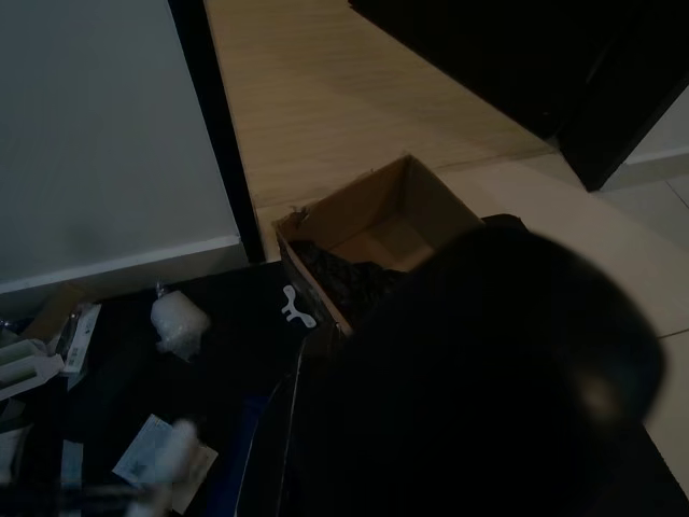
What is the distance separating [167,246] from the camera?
2.124 feet

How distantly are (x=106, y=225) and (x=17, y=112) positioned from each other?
0.186 meters

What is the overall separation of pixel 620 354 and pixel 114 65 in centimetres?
46.1

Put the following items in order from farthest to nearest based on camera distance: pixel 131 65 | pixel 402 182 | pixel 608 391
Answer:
pixel 402 182 > pixel 131 65 > pixel 608 391

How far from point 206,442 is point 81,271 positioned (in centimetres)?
30.3

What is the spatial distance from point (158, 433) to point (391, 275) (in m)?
0.396

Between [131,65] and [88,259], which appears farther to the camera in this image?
[88,259]

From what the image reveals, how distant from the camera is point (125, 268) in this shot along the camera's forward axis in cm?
64.3

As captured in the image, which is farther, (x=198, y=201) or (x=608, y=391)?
(x=198, y=201)

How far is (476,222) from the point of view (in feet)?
2.081

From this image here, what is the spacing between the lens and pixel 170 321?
0.617 meters

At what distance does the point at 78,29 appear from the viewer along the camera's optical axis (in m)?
0.377

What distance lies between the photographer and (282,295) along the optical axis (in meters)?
0.701

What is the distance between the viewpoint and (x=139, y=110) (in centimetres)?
45.6

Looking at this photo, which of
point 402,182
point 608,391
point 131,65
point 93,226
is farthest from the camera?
point 402,182

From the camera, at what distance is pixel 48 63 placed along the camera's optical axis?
1.288 feet

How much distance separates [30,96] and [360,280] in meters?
0.446

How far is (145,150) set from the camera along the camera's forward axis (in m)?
0.499

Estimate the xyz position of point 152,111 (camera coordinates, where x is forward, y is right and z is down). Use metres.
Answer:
(0.461, -0.203, -0.150)

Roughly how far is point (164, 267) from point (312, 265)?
0.231m

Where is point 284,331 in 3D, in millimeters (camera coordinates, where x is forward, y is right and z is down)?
(667, -90, 121)

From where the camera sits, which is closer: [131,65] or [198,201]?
[131,65]

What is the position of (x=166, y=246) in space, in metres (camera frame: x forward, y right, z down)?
(0.647, -0.263, -0.009)
